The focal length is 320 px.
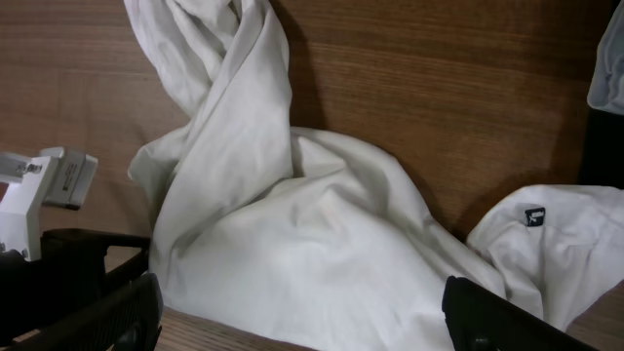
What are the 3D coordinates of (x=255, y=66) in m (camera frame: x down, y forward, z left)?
(-0.080, 0.234, 0.039)

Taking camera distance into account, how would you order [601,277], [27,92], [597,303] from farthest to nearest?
[27,92] → [597,303] → [601,277]

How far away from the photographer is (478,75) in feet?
0.771

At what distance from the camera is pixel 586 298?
8.23 inches

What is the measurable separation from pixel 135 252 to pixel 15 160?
0.447 ft

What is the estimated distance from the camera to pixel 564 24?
0.221 m

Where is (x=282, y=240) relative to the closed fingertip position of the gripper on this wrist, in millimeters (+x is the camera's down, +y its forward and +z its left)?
(15, 146, 20)

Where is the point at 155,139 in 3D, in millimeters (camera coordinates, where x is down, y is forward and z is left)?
(-33, 303, 147)

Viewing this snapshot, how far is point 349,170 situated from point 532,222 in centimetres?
13.1

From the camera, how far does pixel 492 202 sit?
0.238 m

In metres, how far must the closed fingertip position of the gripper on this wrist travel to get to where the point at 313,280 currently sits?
0.152

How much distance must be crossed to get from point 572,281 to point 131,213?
0.370 m

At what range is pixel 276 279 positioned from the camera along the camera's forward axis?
0.246m

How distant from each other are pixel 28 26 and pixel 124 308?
0.403 meters

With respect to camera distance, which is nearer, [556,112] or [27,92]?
[556,112]

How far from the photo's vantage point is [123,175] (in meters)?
0.313

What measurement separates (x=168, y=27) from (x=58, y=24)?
14.6 centimetres

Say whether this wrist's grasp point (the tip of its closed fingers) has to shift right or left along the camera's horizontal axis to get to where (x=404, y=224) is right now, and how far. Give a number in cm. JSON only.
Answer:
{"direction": "right", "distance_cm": 7.1}

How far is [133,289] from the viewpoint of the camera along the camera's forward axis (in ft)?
0.261

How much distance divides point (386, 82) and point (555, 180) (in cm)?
14.3

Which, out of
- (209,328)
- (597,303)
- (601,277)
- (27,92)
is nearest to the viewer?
(601,277)

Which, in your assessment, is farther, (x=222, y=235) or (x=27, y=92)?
(x=27, y=92)

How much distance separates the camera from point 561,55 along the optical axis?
22.2 centimetres

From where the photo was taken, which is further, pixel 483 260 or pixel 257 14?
pixel 257 14

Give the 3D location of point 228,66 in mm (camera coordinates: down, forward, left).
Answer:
(-82, 239, 61)

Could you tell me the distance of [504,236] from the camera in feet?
0.715

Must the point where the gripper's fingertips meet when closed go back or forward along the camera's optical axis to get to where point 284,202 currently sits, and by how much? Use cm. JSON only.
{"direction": "forward", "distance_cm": 14.5}
